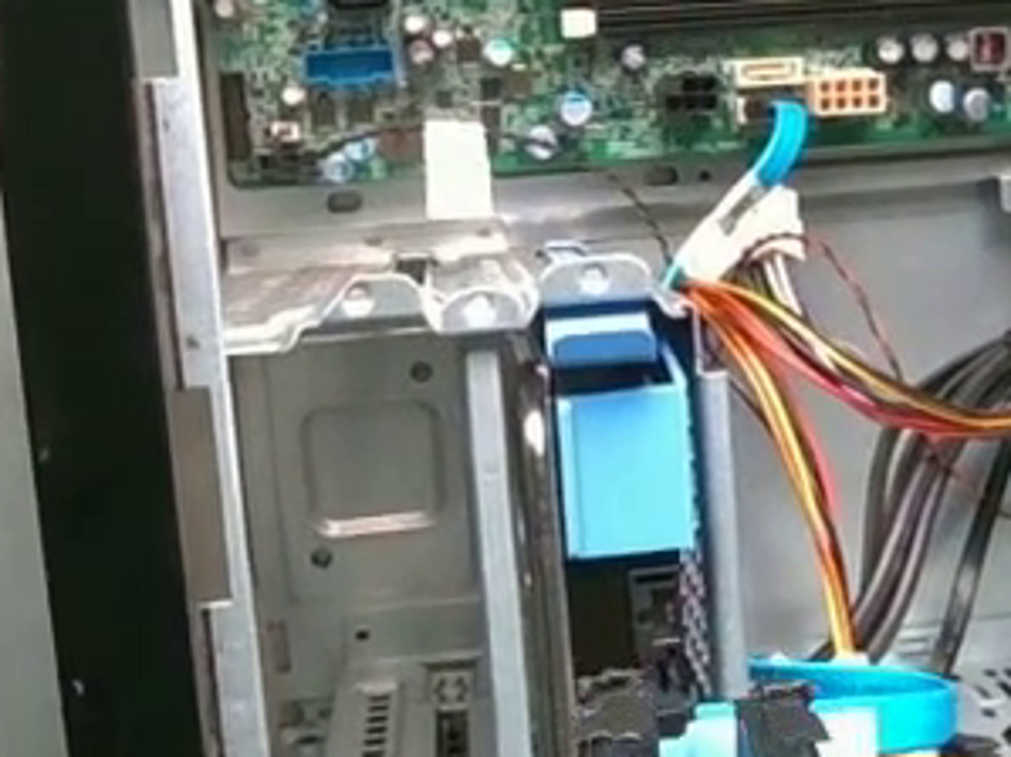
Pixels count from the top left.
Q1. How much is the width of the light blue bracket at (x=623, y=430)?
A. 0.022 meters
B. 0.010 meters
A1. A.

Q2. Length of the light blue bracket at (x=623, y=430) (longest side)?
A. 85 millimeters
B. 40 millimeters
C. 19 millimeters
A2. B.

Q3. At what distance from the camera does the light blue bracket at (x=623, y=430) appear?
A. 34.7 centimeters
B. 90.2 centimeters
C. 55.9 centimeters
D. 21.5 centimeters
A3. D.

